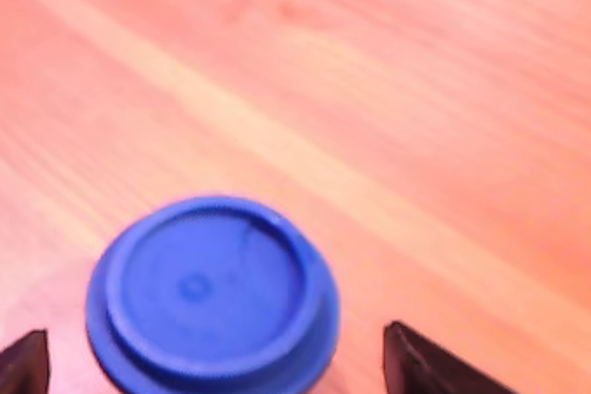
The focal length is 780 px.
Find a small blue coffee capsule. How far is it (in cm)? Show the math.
Pixel: (211, 335)
Edge pixels: (118, 390), (328, 268)
Apparent size = √((328 - 118)² + (390 - 268)²) = 243 px
Actual size ≈ 3.4 cm
Distance = focal length × actual size / apparent size = 780 × 3.4 / 243 = 10.9 cm
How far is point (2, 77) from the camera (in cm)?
20.5
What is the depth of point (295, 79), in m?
0.203
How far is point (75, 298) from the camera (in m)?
0.158
